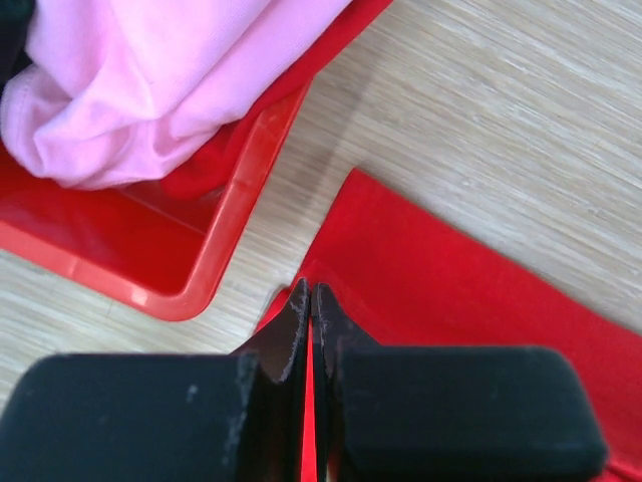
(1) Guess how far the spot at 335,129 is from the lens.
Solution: 22.9 centimeters
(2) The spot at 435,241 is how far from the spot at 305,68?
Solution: 14.1 centimeters
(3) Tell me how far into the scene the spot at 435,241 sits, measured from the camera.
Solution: 24.3 centimeters
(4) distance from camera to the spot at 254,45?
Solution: 13.9 centimeters
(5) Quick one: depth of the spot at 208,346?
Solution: 26.8 centimeters
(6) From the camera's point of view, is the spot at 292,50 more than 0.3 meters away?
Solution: no
